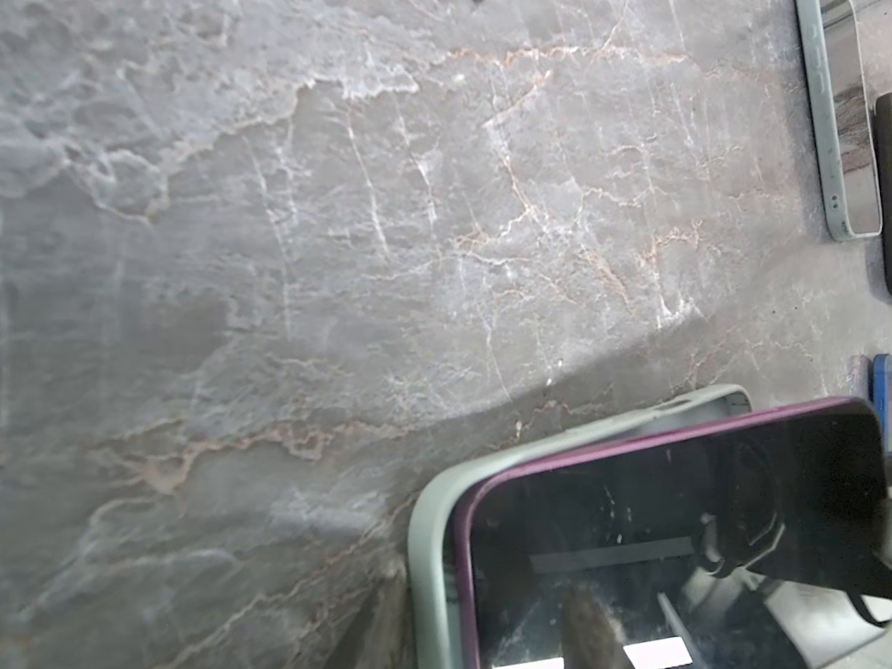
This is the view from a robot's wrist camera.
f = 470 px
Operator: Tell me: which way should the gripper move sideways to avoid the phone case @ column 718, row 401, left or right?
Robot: left
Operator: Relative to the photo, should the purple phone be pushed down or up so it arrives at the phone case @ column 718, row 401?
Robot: up
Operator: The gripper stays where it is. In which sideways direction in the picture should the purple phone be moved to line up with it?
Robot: left
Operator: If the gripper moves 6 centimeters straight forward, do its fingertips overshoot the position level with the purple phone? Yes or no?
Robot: yes
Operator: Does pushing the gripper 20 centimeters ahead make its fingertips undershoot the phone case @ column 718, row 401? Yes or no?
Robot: no
